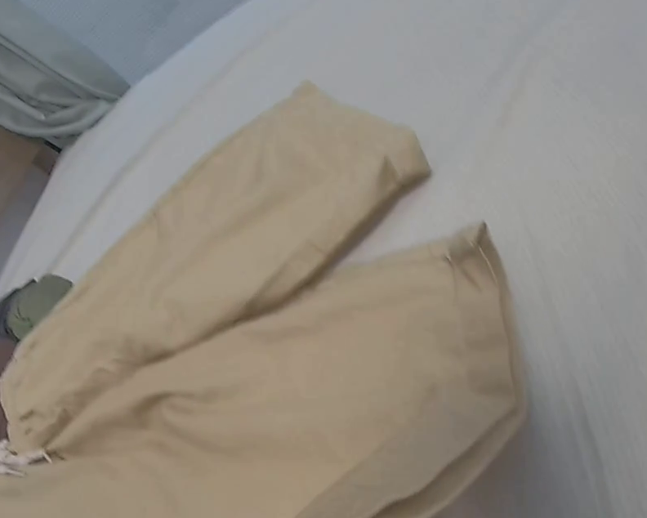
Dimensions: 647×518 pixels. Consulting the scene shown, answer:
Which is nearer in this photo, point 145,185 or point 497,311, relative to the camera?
point 497,311

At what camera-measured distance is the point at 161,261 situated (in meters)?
0.37

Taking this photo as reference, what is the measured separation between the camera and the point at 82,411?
0.28 meters

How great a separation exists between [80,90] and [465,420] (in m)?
1.43

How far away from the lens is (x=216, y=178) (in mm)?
410

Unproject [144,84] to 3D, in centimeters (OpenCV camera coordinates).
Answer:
(-47.3, -49.6, 111.9)

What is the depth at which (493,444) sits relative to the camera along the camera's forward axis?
0.14 m

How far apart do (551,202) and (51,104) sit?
140.5 centimetres

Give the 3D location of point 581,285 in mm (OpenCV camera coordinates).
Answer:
(109, 6, 166)

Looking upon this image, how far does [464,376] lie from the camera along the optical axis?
16.9 cm

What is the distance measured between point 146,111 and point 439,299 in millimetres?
839

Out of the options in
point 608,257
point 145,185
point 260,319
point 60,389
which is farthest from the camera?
point 145,185

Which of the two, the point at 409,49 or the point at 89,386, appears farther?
the point at 409,49

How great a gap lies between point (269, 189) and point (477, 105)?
0.15 meters

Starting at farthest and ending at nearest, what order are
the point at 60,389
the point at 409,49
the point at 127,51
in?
the point at 127,51 → the point at 409,49 → the point at 60,389

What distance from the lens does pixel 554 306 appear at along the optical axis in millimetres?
167

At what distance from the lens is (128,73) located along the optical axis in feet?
4.23

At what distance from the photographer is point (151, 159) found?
600 millimetres

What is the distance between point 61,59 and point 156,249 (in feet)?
3.61

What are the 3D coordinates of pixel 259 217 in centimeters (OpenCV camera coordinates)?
(-4.4, -3.0, 30.2)

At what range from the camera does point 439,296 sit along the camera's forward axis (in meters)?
0.20

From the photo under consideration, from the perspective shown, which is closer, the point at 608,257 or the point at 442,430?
the point at 442,430

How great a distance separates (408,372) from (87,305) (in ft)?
1.14
